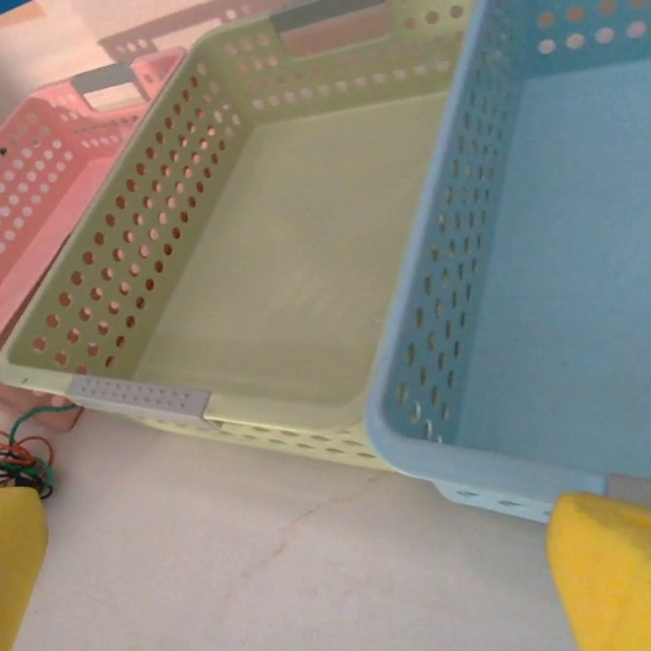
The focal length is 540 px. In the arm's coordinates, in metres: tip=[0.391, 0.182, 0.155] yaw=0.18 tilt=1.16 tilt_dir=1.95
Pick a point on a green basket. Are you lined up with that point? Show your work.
Green basket: at (213, 301)
Spot straight below the gripper: (449, 626)
Offset right in the picture ≈ -0.118 m
Offset up in the picture ≈ 0.191 m
Picture right, in the arm's axes = (cos(yaw), sin(yaw)) = (cos(0.18), sin(0.18)) = (0.984, 0.179)
Picture up, in the arm's axes = (-sin(yaw), cos(yaw)) = (-0.179, 0.984)
Move = offset right × picture right + offset up × picture up = -0.118 × (0.984, 0.179) + 0.191 × (-0.179, 0.984) = (-0.150, 0.167) m
Goal = tip + move = (0.391, 0.182) + (-0.150, 0.167) = (0.241, 0.349) m
Length of the move = √((-0.150)² + 0.167²) = 0.224 m
Lined up (within 0.02 m)? 0.224 ≥ 0.02, so no
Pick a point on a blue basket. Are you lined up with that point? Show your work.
Blue basket: at (551, 380)
Spot straight below the gripper: (449, 626)
Offset right in the picture ≈ 0.059 m
Offset up in the picture ≈ 0.090 m
Picture right, in the arm's axes = (cos(yaw), sin(yaw)) = (cos(0.18), sin(0.18)) = (0.984, 0.179)
Picture up, in the arm's axes = (-sin(yaw), cos(yaw)) = (-0.179, 0.984)
Move = offset right × picture right + offset up × picture up = 0.059 × (0.984, 0.179) + 0.090 × (-0.179, 0.984) = (0.042, 0.099) m
Goal = tip + move = (0.391, 0.182) + (0.042, 0.099) = (0.433, 0.281) m
Length of the move = √(0.042² + 0.099²) = 0.108 m
Lined up (within 0.02 m)? 0.108 ≥ 0.02, so no
